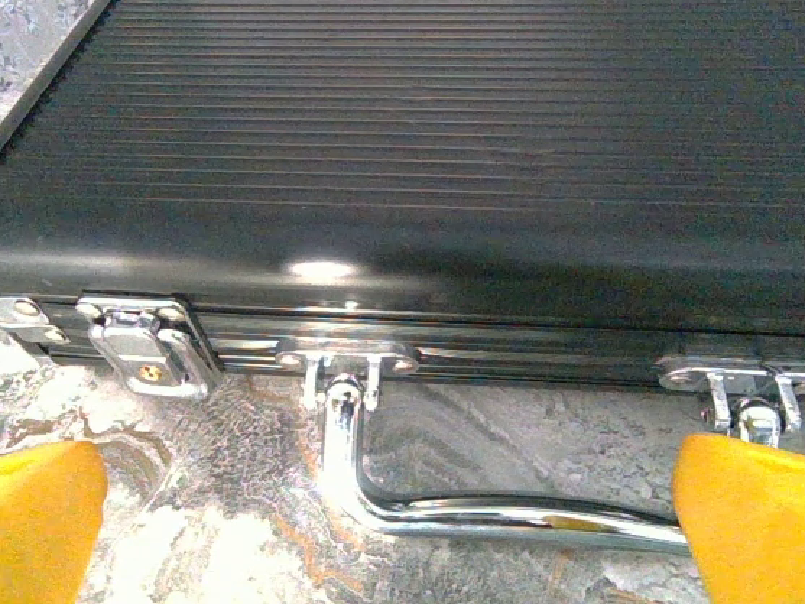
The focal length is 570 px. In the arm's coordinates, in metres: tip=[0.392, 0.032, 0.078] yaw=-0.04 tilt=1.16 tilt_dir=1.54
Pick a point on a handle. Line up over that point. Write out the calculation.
Handle: at (561, 520)
Where the gripper would land: (392, 562)
Gap right in the image ≈ 0.041 m
Gap up in the image ≈ 0.008 m
Image right, in the arm's axes = (cos(yaw), sin(yaw)) = (cos(-0.04), sin(-0.04)) = (0.999, -0.040)
Image up, in the arm's axes = (-sin(yaw), cos(yaw)) = (0.040, 0.999)
Move = gap right × image right + gap up × image up = 0.041 × (0.999, -0.040) + 0.008 × (0.040, 0.999) = (0.041, 0.006) m
Goal = tip + move = (0.392, 0.032) + (0.041, 0.006) = (0.433, 0.038) m
Distance to move = √(0.041² + 0.006²) = 0.041 m
Lined up before the move (within 0.02 m)? 0.041 ≥ 0.02, so no
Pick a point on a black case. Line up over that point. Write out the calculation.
Black case: at (512, 145)
Where the gripper would land: (392, 562)
Gap right in the image ≈ 0.031 m
Gap up in the image ≈ 0.075 m
Image right, in the arm's axes = (cos(yaw), sin(yaw)) = (cos(-0.04), sin(-0.04)) = (0.999, -0.040)
Image up, in the arm's axes = (-sin(yaw), cos(yaw)) = (0.040, 0.999)
Move = gap right × image right + gap up × image up = 0.031 × (0.999, -0.040) + 0.075 × (0.040, 0.999) = (0.034, 0.074) m
Goal = tip + move = (0.392, 0.032) + (0.034, 0.074) = (0.426, 0.106) m
Distance to move = √(0.034² + 0.074²) = 0.081 m
Lined up before the move (within 0.02 m)? 0.081 ≥ 0.02, so no
